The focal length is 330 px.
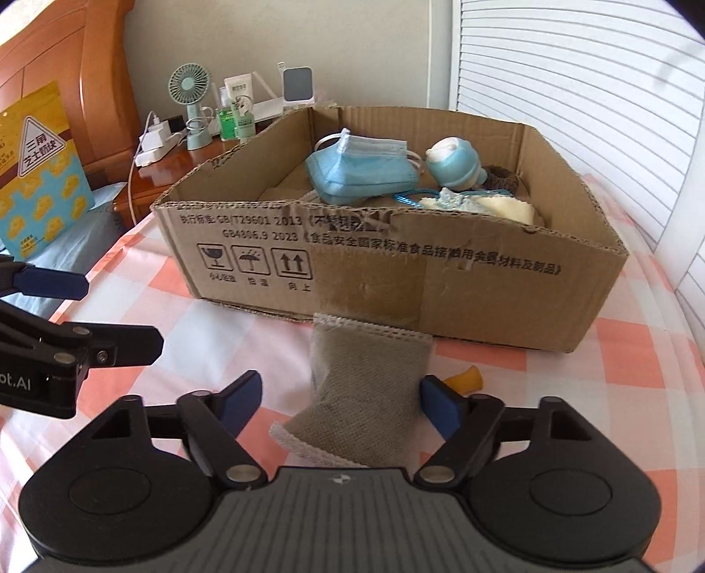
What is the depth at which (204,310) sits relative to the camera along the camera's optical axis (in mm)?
205

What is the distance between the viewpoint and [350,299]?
169 mm

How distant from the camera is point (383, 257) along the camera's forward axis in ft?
0.47

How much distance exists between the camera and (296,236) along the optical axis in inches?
5.81

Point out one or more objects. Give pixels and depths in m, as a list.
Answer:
- cardboard box (441, 282): 0.145 m
- grey pouch (366, 392): 0.142 m

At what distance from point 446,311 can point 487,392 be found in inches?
1.86

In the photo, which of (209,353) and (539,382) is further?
(209,353)

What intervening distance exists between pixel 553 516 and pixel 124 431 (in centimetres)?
11.0

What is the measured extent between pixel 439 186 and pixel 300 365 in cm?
20.5

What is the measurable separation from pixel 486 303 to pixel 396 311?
4.6 cm

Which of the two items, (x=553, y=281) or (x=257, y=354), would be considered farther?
(x=257, y=354)

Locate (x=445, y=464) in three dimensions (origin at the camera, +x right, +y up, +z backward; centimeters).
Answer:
(2.3, -3.6, -6.5)

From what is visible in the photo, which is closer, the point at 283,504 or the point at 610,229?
the point at 283,504

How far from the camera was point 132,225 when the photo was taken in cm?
53.8

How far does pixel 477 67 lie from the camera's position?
585 millimetres

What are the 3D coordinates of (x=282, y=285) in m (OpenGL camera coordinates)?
(-0.033, 0.009, -0.174)

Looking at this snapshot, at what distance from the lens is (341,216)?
5.34 inches

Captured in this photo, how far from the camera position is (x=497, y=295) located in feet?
0.46
